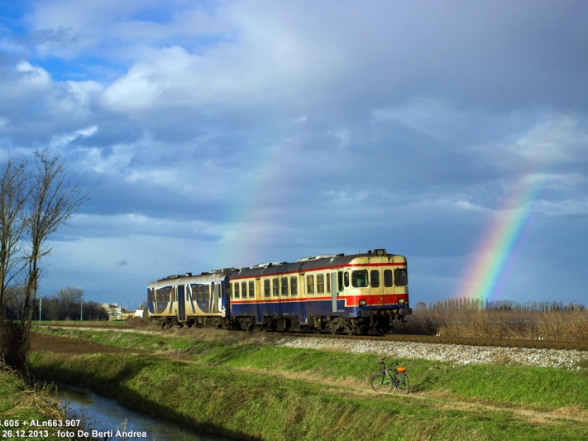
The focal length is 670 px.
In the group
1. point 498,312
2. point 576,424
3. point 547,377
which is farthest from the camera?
point 498,312

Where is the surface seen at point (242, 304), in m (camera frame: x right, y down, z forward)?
(-2.95, 4.86, 38.66)

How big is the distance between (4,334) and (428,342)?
14.4m

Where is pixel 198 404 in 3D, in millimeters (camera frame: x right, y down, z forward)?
(-2952, 5702, 20845)

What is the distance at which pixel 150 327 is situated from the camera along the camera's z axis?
174ft

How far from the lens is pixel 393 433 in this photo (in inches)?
548

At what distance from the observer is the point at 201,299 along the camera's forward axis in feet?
146

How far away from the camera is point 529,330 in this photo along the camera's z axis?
24.6 metres

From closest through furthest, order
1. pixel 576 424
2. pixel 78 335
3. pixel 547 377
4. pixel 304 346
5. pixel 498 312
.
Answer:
1. pixel 576 424
2. pixel 547 377
3. pixel 304 346
4. pixel 498 312
5. pixel 78 335

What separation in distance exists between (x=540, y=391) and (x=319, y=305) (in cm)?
1493

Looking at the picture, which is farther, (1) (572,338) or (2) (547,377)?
(1) (572,338)

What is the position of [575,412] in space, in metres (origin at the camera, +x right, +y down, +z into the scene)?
(6.16, 4.20, 14.70)

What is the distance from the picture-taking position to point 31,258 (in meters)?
22.1

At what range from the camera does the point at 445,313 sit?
36.5m

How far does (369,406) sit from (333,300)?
43.0 ft

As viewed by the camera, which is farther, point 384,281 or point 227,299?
point 227,299

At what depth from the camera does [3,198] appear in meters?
22.0

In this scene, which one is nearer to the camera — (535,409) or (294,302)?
(535,409)

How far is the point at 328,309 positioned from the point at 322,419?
13.4 meters

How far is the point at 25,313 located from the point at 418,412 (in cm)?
1433

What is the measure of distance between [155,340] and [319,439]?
2715 cm

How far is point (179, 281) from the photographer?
48442mm

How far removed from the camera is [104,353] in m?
33.8
